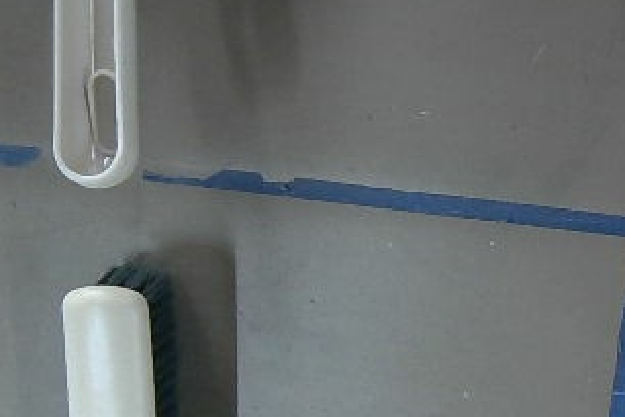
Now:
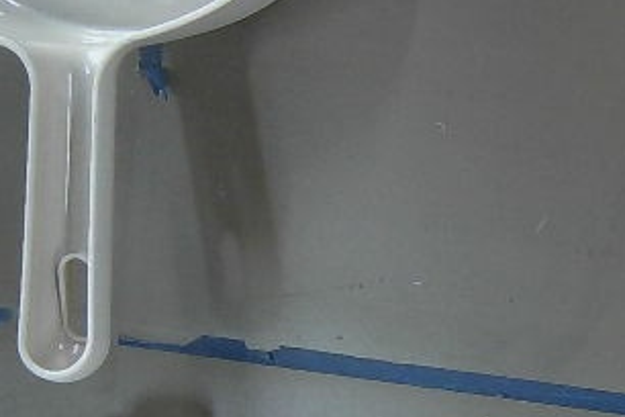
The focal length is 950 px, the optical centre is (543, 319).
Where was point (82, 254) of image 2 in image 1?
[109, 70]
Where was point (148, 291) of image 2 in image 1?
[168, 127]
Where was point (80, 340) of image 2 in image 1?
[110, 152]
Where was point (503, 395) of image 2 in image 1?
[507, 220]
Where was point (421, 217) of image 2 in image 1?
[426, 48]
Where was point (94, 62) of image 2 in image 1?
out of view
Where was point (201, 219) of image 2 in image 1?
[216, 55]
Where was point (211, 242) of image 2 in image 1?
[227, 77]
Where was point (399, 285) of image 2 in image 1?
[406, 115]
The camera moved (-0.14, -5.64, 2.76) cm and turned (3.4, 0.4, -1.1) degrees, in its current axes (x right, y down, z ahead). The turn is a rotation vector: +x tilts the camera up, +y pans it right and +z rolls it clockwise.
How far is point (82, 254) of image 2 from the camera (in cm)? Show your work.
Same point in image 1: (109, 70)
Lens distortion: small
Without the rotation = (109, 70) rotated by (-3.4, -0.4, 1.1) degrees = (111, 120)
Disparity in y = 120 - 254 = -134 px
Pixels from centre = 120 - 319 = -199 px
Depth = (focal length * move down - pixels from centre * move ahead) / disparity = (950 * (-5.64) - (-199) * 2.76) / (-134) = (-5358 - (-549.24)) / (-134) = -4808.76 / (-134) = 35.9 cm
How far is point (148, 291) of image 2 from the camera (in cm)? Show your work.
Same point in image 1: (168, 127)
Lens distortion: small
Without the rotation = (168, 127) rotated by (-3.4, -0.4, 1.1) degrees = (167, 177)
Disparity in y = 177 - 291 = -114 px
Pixels from centre = 177 - 319 = -142 px
Depth = (focal length * move down - pixels from centre * move ahead) / disparity = (950 * (-5.64) - (-142) * 2.76) / (-114) = (-5358 - (-391.92)) / (-114) = -4966.08 / (-114) = 43.6 cm
